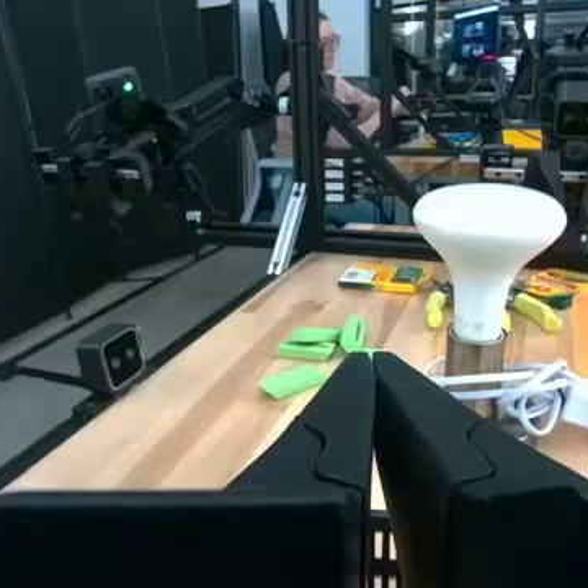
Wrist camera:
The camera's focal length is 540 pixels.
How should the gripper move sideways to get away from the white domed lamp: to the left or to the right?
left
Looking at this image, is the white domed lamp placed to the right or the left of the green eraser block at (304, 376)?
right
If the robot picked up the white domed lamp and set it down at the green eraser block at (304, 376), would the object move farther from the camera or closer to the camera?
farther
